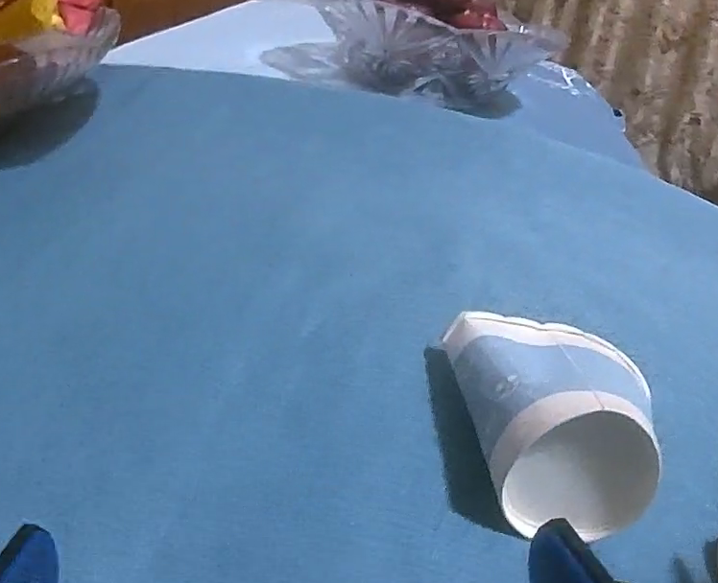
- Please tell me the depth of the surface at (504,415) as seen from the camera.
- 16.6 centimetres, roughly.
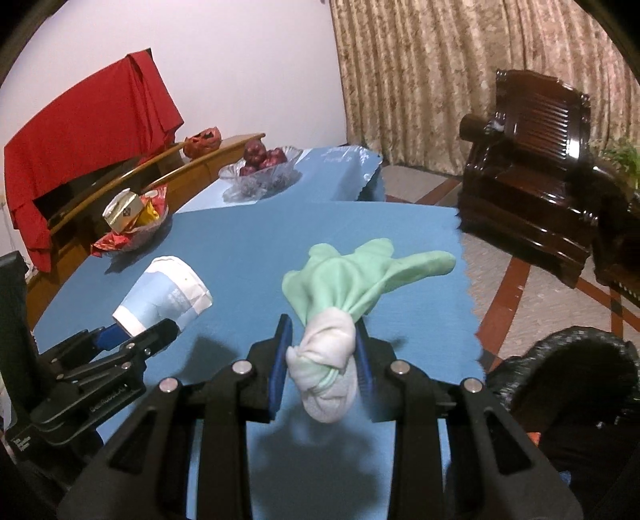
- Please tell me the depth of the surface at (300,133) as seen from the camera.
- 199.4 centimetres, roughly.
